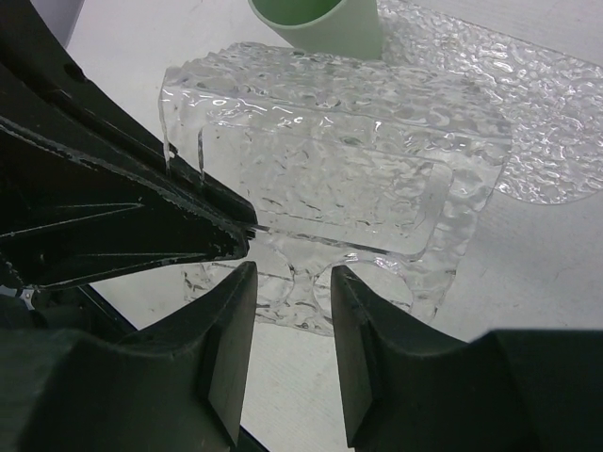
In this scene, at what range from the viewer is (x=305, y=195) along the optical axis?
12.2cm

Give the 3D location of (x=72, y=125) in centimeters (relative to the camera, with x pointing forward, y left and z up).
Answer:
(11.1, 6.9, 3.0)

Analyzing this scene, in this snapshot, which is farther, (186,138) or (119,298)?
(119,298)

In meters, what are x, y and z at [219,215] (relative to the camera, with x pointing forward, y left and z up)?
(0.124, 0.027, 0.003)

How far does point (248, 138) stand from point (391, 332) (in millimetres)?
71

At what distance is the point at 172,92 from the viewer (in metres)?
0.112

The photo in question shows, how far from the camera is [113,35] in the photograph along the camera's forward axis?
48.9 cm

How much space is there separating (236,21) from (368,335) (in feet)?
1.412

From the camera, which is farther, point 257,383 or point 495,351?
point 257,383

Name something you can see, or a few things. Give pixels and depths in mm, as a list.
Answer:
- green cup [320, 23]: 239 mm

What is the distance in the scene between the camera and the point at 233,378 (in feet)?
0.312

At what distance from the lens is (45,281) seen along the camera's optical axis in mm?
129

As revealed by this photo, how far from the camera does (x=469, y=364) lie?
0.037m

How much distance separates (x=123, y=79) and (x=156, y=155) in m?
0.433

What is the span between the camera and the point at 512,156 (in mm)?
309

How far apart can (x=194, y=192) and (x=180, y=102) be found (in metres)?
0.029

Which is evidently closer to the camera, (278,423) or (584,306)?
(584,306)

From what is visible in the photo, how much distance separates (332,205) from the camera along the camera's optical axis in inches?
4.83
